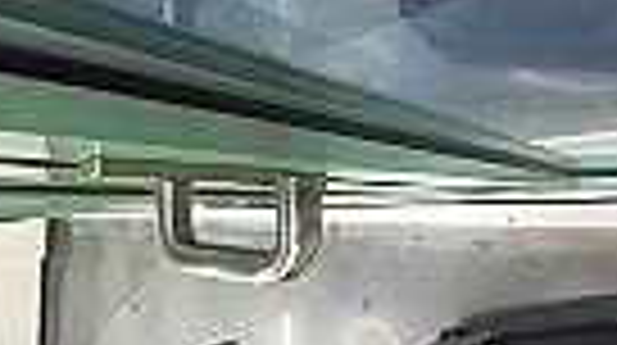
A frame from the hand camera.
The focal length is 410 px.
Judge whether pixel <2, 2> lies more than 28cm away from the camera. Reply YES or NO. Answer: NO.
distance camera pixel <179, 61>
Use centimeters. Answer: The depth is 20cm.
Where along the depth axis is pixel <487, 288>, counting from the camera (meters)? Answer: I'd say 1.12m.
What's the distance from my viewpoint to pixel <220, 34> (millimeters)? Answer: I'd estimate 180mm.
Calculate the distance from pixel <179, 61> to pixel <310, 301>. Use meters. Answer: 1.46m or so.
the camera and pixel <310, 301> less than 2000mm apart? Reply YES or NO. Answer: YES.
